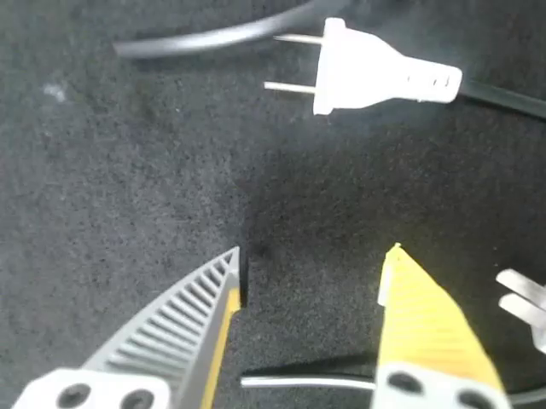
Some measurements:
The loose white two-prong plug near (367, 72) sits 101 mm from the camera.
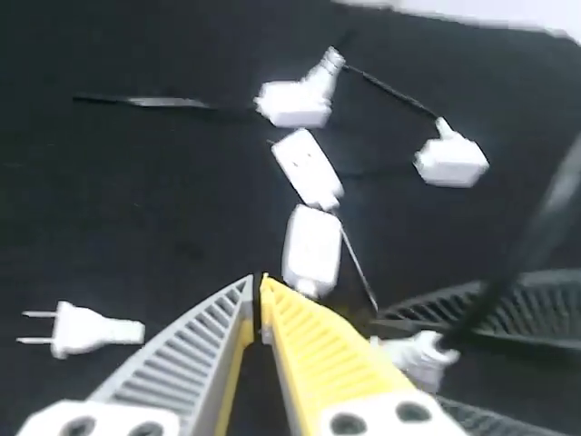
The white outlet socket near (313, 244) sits 253 mm from the camera.
